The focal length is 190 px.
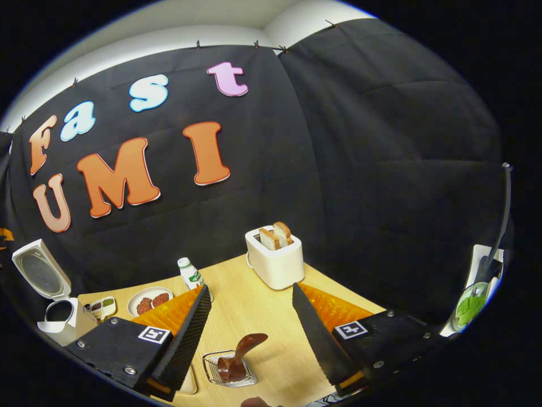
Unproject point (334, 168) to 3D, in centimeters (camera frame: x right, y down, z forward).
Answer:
(30.8, -18.7, 81.9)

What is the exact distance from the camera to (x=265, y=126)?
788 mm

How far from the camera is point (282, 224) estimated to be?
20.06 inches

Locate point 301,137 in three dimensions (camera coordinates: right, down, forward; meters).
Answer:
(0.170, -0.392, 0.883)

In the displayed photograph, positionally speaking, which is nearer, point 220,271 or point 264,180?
point 220,271

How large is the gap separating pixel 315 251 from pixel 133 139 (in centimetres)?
114.0

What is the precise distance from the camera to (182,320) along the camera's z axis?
78mm

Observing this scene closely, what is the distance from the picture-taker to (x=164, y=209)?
650 millimetres

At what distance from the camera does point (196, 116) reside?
0.641 metres

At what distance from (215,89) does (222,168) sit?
444 mm

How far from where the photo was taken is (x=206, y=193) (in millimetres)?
721

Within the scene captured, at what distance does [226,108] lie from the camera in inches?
27.18

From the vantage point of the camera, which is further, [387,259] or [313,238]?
[313,238]

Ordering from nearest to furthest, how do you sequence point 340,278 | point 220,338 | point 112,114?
point 220,338 → point 112,114 → point 340,278

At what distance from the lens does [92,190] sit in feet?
1.559

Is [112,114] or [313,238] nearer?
[112,114]

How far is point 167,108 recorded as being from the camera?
1.879 ft

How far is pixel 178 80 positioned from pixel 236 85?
0.282 meters

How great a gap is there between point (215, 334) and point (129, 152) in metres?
0.783

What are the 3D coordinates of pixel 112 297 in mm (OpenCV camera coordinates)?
(-660, 460, 439)

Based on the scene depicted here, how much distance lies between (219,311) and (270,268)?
0.215 metres

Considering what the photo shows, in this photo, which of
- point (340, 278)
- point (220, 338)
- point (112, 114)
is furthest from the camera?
point (340, 278)

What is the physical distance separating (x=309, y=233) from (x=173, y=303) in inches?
37.19
